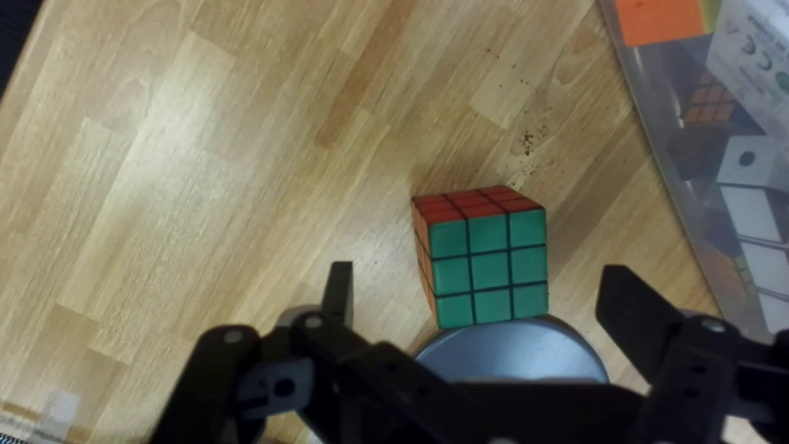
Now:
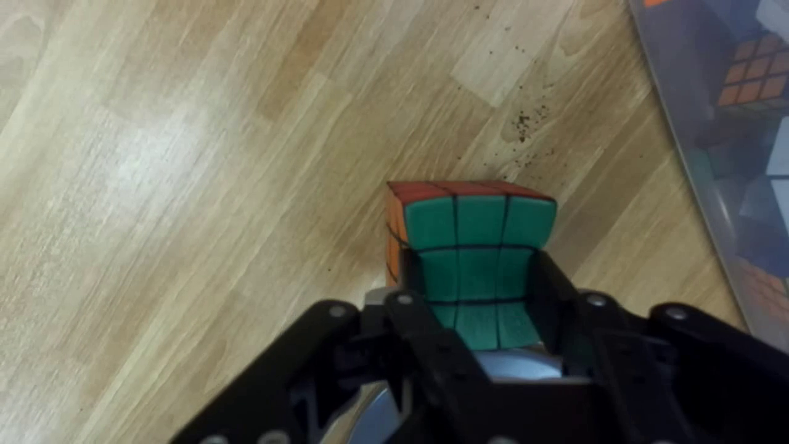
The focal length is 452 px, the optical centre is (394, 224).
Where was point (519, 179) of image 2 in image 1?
[525, 184]
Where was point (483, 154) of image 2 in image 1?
[496, 166]
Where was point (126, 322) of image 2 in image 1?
[220, 309]
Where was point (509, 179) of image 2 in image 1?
[517, 185]
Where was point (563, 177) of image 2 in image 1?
[561, 181]
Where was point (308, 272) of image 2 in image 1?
[359, 265]
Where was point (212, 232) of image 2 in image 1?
[283, 237]
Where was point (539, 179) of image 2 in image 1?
[541, 184]
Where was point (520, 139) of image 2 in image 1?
[526, 153]
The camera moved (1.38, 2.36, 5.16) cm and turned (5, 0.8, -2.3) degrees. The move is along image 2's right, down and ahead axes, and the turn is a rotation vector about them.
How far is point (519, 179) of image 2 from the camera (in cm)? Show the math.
Same point in image 1: (525, 184)
Lens distortion: small
With the camera's turn undone = (525, 184) rotated by (-5, -0.8, 2.3) degrees = (518, 229)
Parallax in y = 229 - 179 = 50 px
Pixels from centre = 229 - 224 = 5 px
Depth = (focal length * move down - pixels from centre * move ahead) / parallax = (452 * 2.36 - 5 * 5.16) / 50 = (1066.72 - 25.8) / 50 = 1040.92 / 50 = 20.8 cm
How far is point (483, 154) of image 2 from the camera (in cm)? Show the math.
Same point in image 1: (496, 166)
Lens distortion: small
With the camera's turn undone = (496, 166) rotated by (-5, -0.8, 2.3) degrees = (490, 210)
Parallax in y = 210 - 154 = 56 px
Pixels from centre = 210 - 224 = -14 px
Depth = (focal length * move down - pixels from centre * move ahead) / parallax = (452 * 2.36 - (-14) * 5.16) / 56 = (1066.72 - (-72.24)) / 56 = 1138.96 / 56 = 20.3 cm
